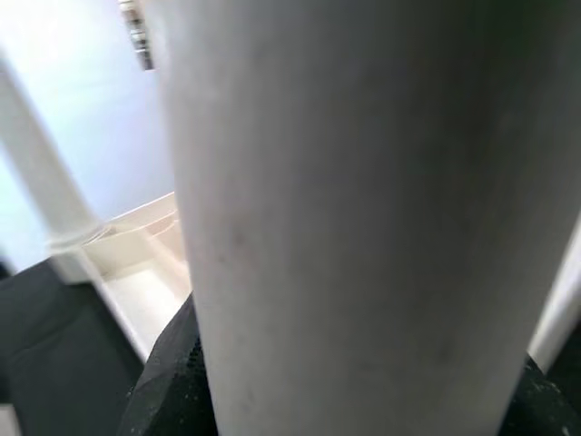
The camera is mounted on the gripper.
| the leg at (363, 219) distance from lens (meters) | 0.04 |
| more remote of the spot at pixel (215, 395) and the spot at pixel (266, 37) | spot at pixel (215, 395) |
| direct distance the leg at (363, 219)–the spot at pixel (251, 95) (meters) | 0.02 |
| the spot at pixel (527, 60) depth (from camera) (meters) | 0.04 |
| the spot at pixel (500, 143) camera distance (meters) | 0.04 |
